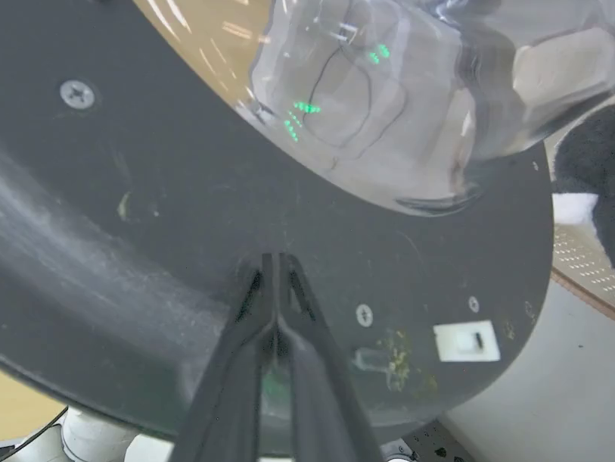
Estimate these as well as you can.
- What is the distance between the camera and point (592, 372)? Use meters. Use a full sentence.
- Point (592, 372) sits 0.489 m from the camera.
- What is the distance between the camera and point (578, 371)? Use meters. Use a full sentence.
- Point (578, 371) sits 0.500 m from the camera.
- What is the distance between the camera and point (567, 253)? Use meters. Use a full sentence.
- Point (567, 253) sits 0.426 m from the camera.
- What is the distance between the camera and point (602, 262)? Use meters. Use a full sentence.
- Point (602, 262) sits 0.423 m from the camera.
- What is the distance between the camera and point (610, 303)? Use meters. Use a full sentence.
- Point (610, 303) sits 0.365 m from the camera.
